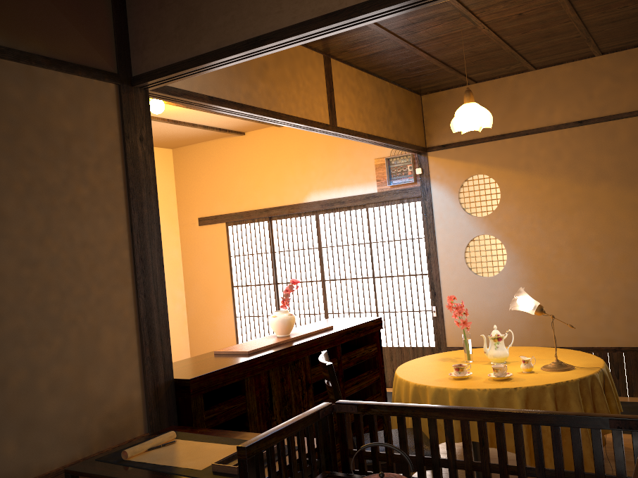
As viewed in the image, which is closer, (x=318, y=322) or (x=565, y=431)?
(x=565, y=431)

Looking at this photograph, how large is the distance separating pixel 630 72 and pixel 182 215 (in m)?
5.43

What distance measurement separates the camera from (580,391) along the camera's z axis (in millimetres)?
3500

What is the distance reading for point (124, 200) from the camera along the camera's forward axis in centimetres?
301

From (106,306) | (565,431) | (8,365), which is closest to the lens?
(8,365)

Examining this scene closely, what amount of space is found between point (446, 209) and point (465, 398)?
3.08 metres

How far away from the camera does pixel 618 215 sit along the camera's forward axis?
18.0ft

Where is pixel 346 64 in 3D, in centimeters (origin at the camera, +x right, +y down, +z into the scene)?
(23, -142, 507)

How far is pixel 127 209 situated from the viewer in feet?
9.89

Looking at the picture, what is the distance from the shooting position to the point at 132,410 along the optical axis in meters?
2.94

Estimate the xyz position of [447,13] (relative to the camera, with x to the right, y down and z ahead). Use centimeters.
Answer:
(86, -151, 415)

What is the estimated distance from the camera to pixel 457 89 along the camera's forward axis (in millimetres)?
6217

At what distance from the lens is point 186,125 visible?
22.3 feet

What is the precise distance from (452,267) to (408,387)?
2.66 meters

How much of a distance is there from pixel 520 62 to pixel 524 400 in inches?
129

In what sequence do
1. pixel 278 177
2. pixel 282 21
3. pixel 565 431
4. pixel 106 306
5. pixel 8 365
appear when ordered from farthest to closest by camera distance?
pixel 278 177 > pixel 565 431 > pixel 106 306 > pixel 282 21 > pixel 8 365

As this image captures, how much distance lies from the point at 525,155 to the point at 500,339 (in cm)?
246

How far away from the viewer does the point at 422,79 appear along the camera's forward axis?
5808 millimetres

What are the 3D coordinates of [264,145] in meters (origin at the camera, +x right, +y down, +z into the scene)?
(-0.66, -1.12, 7.49)

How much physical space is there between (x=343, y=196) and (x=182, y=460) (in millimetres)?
4754

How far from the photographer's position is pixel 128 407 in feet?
9.59

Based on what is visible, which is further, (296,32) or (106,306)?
(106,306)
